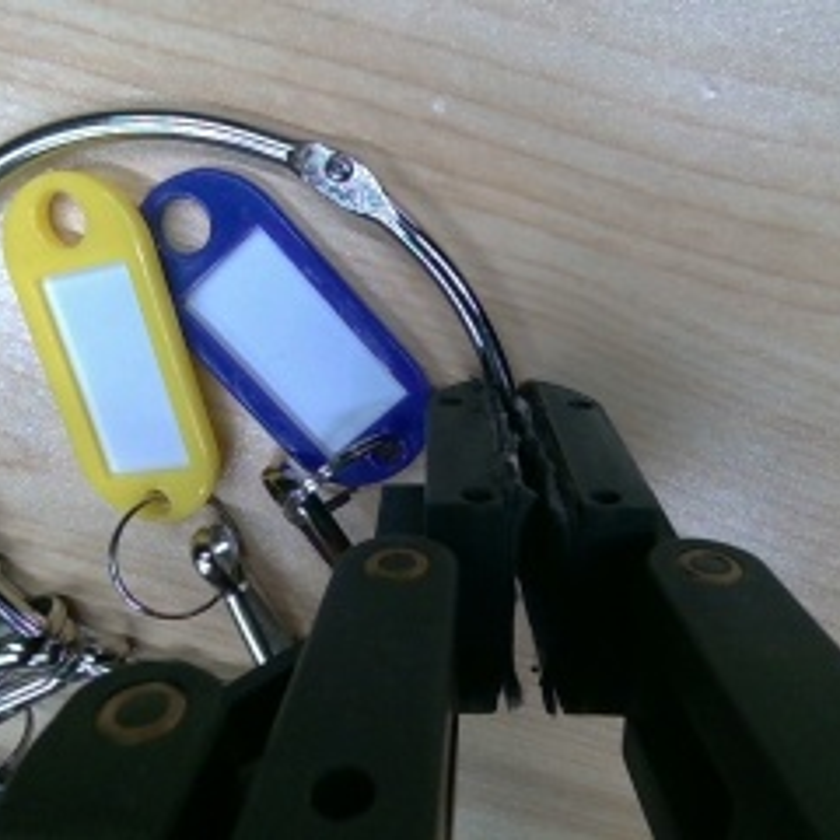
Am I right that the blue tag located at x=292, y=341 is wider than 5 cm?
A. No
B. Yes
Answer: A. No
